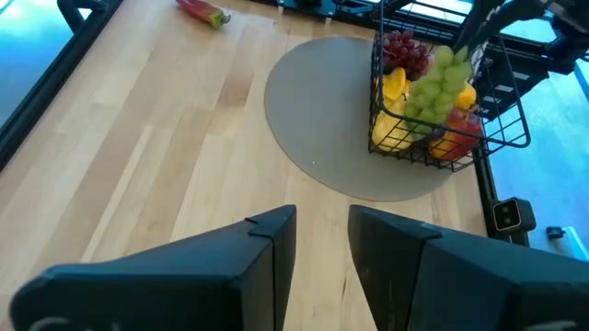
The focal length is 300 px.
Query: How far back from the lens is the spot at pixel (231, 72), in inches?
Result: 22.1 inches or so.
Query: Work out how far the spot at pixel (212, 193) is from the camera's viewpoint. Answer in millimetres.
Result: Depth: 436 millimetres.
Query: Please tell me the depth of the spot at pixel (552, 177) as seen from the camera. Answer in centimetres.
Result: 164.3 centimetres.
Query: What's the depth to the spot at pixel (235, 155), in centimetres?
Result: Its depth is about 47.4 centimetres.
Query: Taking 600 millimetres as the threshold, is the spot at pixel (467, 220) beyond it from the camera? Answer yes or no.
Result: no
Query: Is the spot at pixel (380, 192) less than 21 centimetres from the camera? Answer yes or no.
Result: no
